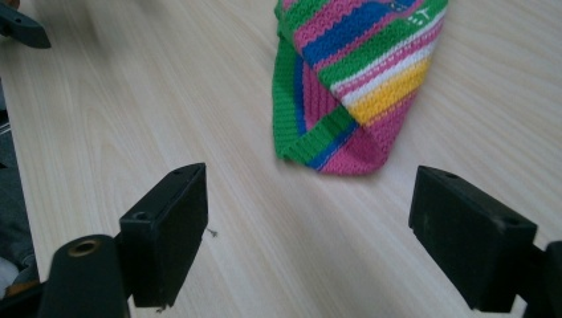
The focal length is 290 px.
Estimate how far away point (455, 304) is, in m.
0.149
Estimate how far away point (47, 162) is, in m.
0.231
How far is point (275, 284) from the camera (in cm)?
16.7
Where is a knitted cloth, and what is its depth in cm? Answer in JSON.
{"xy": [358, 43], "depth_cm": 17.9}
